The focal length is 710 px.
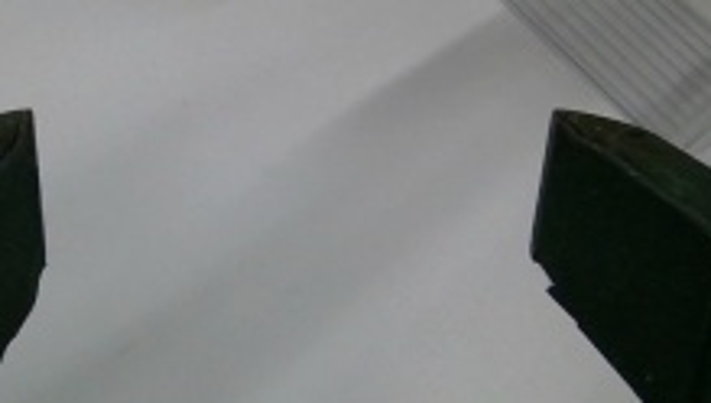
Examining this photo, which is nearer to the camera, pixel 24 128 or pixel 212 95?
pixel 24 128

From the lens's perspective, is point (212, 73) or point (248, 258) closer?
point (248, 258)

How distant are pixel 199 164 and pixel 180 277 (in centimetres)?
4.2

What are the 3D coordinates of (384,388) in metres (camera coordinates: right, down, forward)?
(0.008, 0.058, 0.228)

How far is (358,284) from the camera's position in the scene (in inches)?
9.47

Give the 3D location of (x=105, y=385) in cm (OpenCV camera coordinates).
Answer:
(-7.2, 5.3, 19.6)

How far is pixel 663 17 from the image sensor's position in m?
0.36

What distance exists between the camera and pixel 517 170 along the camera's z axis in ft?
0.94

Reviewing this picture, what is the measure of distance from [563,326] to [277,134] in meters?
0.12

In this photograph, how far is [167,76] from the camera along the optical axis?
0.25 m

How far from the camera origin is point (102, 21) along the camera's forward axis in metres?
0.25

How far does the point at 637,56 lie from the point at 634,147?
267 millimetres

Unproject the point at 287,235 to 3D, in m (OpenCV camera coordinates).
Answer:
(-0.024, 0.011, 0.239)

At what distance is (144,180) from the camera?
0.750 ft

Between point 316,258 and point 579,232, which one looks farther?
point 316,258

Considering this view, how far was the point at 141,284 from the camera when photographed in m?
0.21

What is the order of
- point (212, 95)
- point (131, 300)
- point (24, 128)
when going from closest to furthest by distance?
1. point (24, 128)
2. point (131, 300)
3. point (212, 95)

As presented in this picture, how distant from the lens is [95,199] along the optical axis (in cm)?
21.9

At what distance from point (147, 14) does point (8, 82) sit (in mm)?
60

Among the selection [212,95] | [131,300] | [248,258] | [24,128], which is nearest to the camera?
[24,128]

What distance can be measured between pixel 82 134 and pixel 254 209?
0.209ft

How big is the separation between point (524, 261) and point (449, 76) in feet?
0.27

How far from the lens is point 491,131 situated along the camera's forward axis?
0.961 feet
